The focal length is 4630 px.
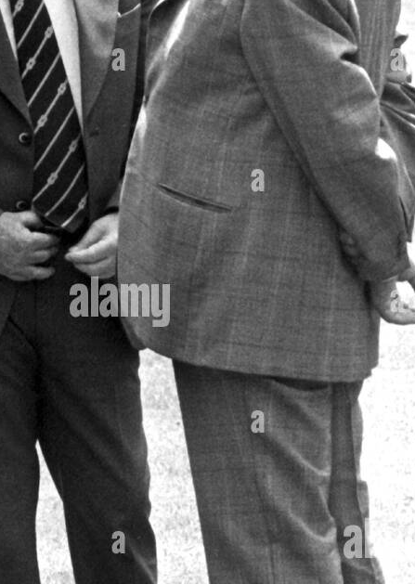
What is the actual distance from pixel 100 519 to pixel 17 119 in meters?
0.84

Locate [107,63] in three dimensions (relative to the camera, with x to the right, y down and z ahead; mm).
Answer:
(-196, -445, 9035)

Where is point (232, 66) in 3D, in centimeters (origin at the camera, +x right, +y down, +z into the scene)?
(4, -39, 796)

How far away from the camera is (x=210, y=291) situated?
8113 mm

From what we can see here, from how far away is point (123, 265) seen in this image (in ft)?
27.7

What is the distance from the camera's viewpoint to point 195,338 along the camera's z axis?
814 centimetres

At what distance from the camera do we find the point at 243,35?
7.83 metres

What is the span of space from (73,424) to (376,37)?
1.38 metres

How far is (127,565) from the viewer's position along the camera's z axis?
929cm

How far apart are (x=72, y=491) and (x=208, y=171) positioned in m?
1.37

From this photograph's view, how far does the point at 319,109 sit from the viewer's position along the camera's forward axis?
7763 mm

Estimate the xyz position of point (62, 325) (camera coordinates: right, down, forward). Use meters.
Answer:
(-0.28, 0.06, 9.01)

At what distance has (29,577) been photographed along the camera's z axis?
9.27 metres

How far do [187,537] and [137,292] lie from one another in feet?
14.8

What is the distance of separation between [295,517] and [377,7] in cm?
90

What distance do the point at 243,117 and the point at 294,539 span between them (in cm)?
76

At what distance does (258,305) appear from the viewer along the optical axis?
806 centimetres

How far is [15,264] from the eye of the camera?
8.85 m
